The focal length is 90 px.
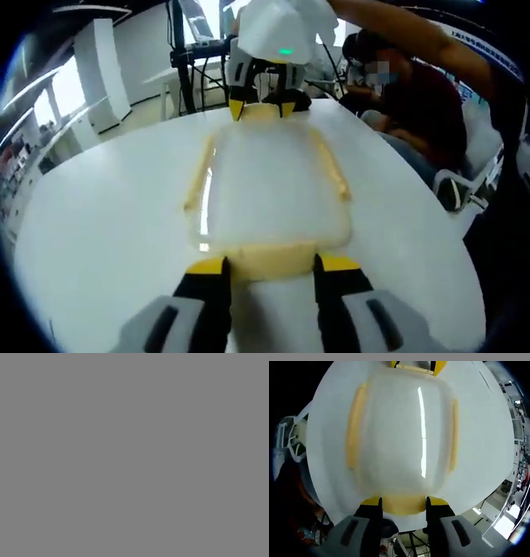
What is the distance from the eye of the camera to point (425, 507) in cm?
9.4

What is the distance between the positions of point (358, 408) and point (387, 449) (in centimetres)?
7.5

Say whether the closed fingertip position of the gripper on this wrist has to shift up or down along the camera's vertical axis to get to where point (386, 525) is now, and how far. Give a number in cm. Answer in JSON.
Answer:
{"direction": "down", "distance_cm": 5.7}

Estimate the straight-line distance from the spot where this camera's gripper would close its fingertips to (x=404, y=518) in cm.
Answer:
5.6

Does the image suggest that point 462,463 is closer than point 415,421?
No

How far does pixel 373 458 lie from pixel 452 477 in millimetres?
131

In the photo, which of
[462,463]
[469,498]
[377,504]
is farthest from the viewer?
[469,498]

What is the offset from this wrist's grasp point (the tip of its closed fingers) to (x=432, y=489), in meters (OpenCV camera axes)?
(0.034, -0.008, 0.002)

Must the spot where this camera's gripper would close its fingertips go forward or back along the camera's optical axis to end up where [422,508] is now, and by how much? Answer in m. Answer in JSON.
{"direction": "back", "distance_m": 0.028}

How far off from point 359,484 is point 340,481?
0.115ft

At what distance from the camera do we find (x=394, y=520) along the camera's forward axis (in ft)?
0.436

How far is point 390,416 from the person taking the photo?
101mm

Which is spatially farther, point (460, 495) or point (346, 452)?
point (460, 495)

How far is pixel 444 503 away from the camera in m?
0.081

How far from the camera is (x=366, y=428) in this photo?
0.100 metres

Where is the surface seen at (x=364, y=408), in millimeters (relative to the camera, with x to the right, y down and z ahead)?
(-55, -72, 93)

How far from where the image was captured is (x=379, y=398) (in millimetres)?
94

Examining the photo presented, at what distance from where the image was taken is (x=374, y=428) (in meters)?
0.101

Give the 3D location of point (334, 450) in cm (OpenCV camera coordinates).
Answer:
(-10.5, -1.4, 9.7)

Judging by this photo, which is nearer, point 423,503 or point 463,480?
point 423,503

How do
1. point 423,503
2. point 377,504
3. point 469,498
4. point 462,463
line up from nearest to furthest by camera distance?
point 377,504 < point 423,503 < point 462,463 < point 469,498

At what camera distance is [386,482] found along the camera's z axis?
11.6cm

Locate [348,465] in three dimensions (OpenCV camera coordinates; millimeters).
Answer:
(-80, 7, 104)

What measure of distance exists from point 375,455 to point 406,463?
0.139 feet

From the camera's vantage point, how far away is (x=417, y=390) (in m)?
0.098

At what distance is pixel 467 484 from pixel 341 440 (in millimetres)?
245

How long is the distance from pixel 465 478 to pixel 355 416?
0.222 m
